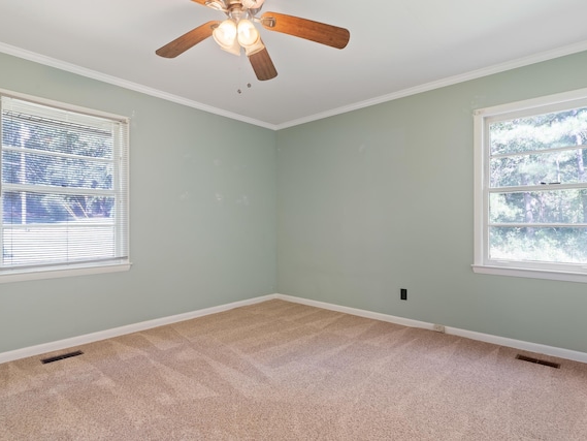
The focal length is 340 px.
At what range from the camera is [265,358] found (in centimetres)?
281

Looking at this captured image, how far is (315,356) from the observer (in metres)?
2.85

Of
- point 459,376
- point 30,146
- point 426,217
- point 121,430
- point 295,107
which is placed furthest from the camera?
point 295,107

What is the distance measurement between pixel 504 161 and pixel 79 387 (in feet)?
12.6

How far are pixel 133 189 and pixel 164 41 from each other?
58.5 inches

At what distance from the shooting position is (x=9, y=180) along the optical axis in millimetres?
2818

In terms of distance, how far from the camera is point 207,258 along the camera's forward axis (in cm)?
412

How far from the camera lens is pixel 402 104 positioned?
3.64 metres

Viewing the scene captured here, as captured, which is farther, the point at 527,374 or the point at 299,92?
the point at 299,92

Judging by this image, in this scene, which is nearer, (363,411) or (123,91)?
(363,411)

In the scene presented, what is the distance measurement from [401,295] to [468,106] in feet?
6.60

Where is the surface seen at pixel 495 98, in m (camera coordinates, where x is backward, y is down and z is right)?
(-3.03, -1.10, 1.83)

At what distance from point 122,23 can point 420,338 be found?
3.56 metres

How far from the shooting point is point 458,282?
3.25 meters

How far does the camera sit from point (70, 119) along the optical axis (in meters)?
3.14

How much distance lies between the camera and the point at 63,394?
7.46 feet

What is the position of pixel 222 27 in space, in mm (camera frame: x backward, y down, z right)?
(-1870, -1051, -386)

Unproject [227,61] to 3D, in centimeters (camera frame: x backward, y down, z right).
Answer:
(-295, -136, -56)

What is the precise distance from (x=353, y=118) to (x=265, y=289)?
2562 millimetres

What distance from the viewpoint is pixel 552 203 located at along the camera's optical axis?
2.82m

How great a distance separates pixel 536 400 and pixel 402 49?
105 inches

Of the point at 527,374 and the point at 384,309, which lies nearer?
the point at 527,374

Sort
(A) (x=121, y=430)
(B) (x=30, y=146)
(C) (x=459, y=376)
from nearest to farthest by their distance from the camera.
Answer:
1. (A) (x=121, y=430)
2. (C) (x=459, y=376)
3. (B) (x=30, y=146)
